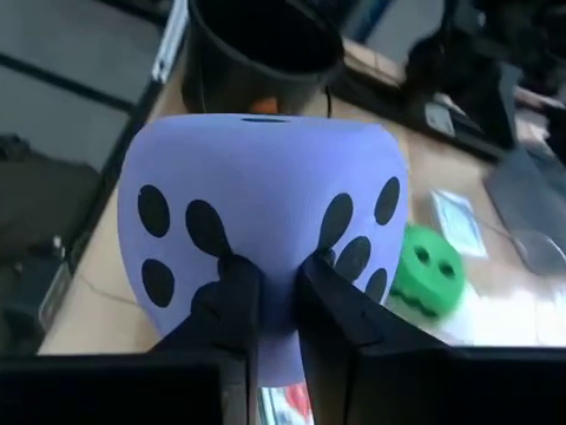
1. Which is nearer in depth, the surface at 124,25 or the surface at 322,363?
The surface at 322,363
2. In this image, which is closer: the surface at 399,67 or the surface at 313,239?
The surface at 313,239
3. Which of the surface at 71,48 or the surface at 339,203 is the shorter distance from the camera?
The surface at 339,203
4. What's the z-distance of the surface at 471,198 from the camera, in millimeters?
609 mm
5. How far is the surface at 71,48 located from the surface at 339,203, in millimeters?
1776 mm
